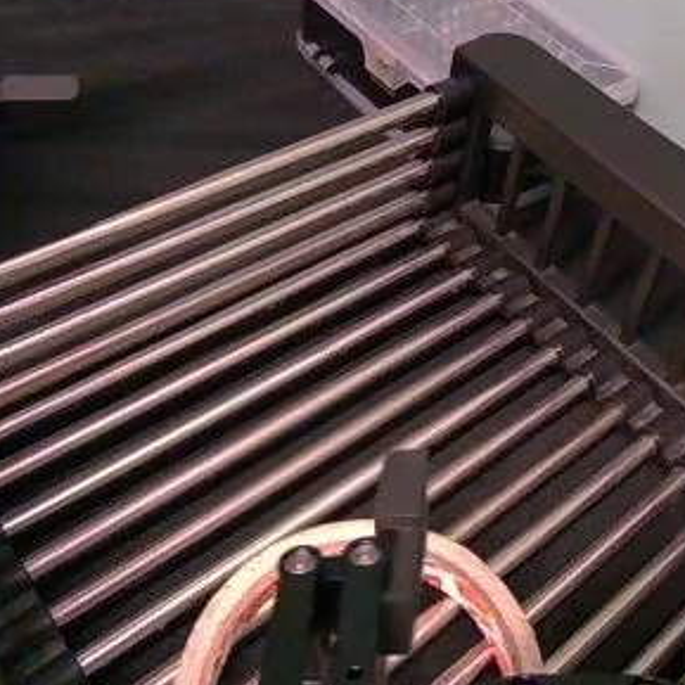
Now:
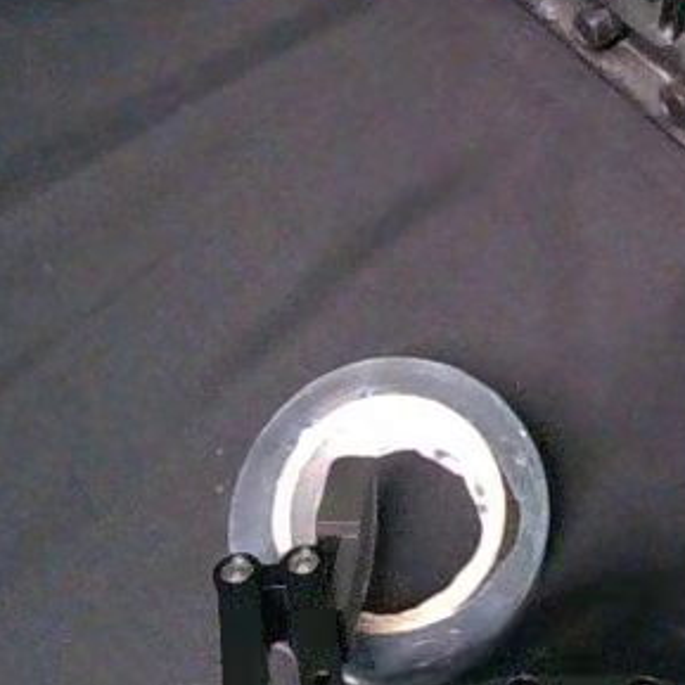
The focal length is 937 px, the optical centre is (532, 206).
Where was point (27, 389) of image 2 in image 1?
out of view
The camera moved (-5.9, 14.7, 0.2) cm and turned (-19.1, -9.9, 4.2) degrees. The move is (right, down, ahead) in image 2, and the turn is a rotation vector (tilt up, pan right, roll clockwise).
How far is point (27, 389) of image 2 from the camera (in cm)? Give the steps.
Same point in image 1: out of view, so can't triangulate
Estimated depth: about 20.6 cm
